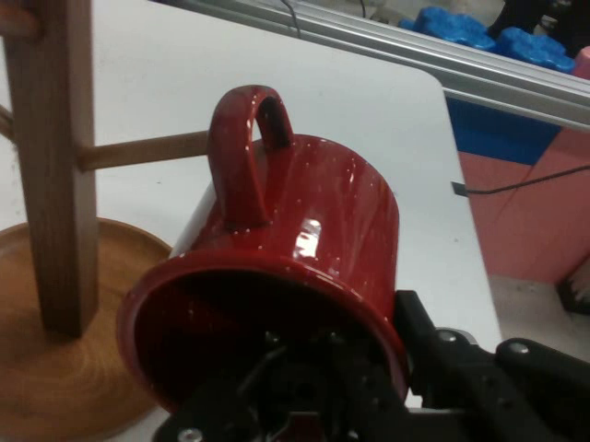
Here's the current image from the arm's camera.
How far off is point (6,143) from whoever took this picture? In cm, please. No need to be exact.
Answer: 44 centimetres
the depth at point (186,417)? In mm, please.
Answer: 112 millimetres
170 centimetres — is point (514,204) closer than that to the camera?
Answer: yes
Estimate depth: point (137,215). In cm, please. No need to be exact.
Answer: 42 centimetres
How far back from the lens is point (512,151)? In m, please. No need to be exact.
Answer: 1.07 metres
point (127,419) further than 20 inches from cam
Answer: no
